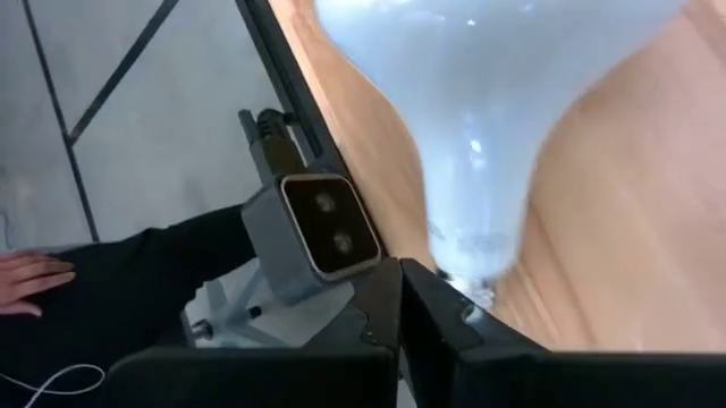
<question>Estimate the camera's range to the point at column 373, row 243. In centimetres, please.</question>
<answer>14.6 cm</answer>
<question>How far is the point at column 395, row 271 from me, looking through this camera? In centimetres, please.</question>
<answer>9.2 cm</answer>
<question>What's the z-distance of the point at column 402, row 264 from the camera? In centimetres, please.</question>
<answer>9.9 cm</answer>
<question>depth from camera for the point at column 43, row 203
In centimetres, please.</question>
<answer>176.3 cm</answer>
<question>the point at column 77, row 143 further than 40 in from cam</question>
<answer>Yes</answer>
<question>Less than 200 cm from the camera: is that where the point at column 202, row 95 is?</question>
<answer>Yes</answer>
